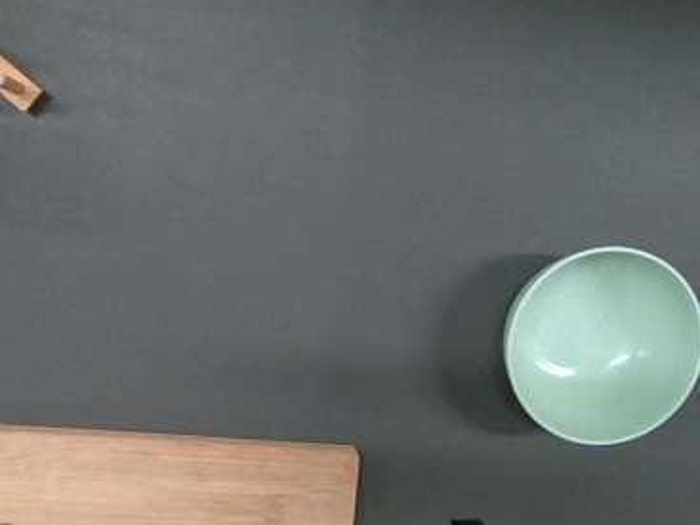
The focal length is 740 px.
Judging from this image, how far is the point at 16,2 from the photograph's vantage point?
48.6 cm

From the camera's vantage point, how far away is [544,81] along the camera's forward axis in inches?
21.26

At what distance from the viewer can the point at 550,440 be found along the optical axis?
0.57 metres

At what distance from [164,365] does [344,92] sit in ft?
0.76

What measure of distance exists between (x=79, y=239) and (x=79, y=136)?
0.234 feet

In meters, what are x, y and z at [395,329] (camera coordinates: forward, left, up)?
(0.542, -0.032, -0.049)

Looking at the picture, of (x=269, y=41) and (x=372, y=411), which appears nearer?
(x=269, y=41)

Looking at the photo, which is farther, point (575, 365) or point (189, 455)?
point (575, 365)

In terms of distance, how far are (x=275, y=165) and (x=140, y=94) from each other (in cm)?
10.5

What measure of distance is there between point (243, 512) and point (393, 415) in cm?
13.1

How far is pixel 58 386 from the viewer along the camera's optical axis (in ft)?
1.68

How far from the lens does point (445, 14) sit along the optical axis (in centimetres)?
52.6

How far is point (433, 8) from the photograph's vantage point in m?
0.53

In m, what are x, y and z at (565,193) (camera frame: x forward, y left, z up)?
(0.550, -0.153, 0.049)

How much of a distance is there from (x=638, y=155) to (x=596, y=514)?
271 mm

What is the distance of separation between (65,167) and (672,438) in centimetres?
49.1

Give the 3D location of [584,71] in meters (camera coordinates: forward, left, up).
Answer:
(0.543, -0.164, 0.134)

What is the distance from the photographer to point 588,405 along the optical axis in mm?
545

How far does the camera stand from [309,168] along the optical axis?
52.3cm

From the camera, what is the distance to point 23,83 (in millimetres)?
473
